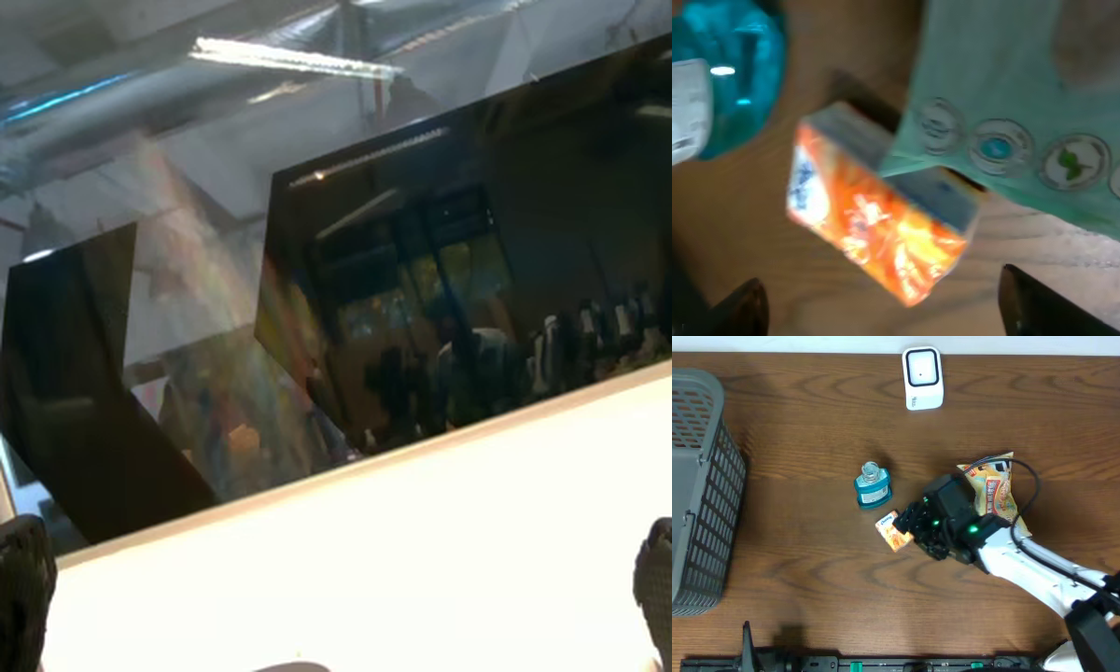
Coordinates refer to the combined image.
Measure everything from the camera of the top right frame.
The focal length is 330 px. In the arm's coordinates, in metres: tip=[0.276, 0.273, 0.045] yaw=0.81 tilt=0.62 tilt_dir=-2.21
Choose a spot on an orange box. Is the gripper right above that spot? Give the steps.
Orange box: pixel (881, 211)
Spot straight below the gripper: (919, 250)
Error right in the image ≈ -0.014 m
Error up in the image ≈ 0.012 m
Image right, in the arm's axes = (cos(yaw), sin(yaw)) = (cos(0.81), sin(0.81)) = (0.689, 0.724)
Image up, in the arm's axes = (-sin(yaw), cos(yaw)) = (-0.724, 0.689)
Move = error right · image right + error up · image up = -0.014 · (0.689, 0.724) + 0.012 · (-0.724, 0.689) = (-0.018, -0.002) m
Target = tip + move = (0.276, 0.273) + (-0.018, -0.002) = (0.258, 0.271) m
Length of the move = √((-0.018)² + (-0.002)²) = 0.018 m
Lined up (within 0.02 m)? 0.018 < 0.02, so yes
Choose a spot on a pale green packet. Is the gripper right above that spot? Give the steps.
Pale green packet: pixel (1038, 101)
Spot straight below the gripper: (919, 250)
Error right in the image ≈ 0.028 m
Error up in the image ≈ 0.059 m
Image right, in the arm's axes = (cos(yaw), sin(yaw)) = (cos(0.81), sin(0.81)) = (0.689, 0.724)
Image up, in the arm's axes = (-sin(yaw), cos(yaw)) = (-0.724, 0.689)
Move = error right · image right + error up · image up = 0.028 · (0.689, 0.724) + 0.059 · (-0.724, 0.689) = (-0.023, 0.061) m
Target = tip + move = (0.276, 0.273) + (-0.023, 0.061) = (0.253, 0.334) m
Length of the move = √((-0.023)² + 0.061²) = 0.065 m
Lined up (within 0.02 m)? 0.065 ≥ 0.02, so no
